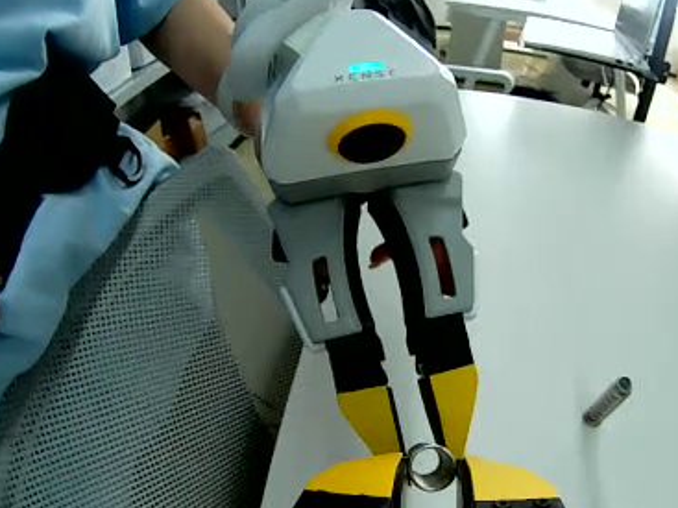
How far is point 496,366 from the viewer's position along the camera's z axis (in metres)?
0.274

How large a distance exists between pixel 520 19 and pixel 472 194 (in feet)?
6.197

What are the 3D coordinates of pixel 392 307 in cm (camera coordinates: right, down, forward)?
(4.5, 4.6, 32.8)

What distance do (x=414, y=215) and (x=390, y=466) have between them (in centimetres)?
9.9

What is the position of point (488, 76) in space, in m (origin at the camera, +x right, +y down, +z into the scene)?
(0.535, -0.686, 1.299)

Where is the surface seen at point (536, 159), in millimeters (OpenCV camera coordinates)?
(263, -133, 472)

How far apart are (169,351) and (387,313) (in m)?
0.179

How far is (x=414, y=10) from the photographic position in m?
1.150

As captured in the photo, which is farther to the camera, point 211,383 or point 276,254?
point 211,383

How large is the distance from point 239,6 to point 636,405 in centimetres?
240.4

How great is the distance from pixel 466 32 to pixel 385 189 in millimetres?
2523

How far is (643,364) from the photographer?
247 millimetres

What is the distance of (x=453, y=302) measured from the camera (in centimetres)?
14.9

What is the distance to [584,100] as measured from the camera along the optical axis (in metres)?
2.088

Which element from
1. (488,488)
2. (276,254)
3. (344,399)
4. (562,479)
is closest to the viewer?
(488,488)

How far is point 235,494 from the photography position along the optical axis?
259 mm

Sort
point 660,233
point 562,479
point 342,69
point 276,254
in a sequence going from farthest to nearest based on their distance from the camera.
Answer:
point 660,233, point 562,479, point 276,254, point 342,69

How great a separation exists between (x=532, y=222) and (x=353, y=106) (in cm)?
34.6

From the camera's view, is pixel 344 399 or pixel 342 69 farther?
pixel 344 399

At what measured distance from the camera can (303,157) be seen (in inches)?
5.07

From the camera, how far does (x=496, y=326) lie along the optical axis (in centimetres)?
30.1

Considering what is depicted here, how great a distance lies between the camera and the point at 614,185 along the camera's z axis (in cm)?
42.2
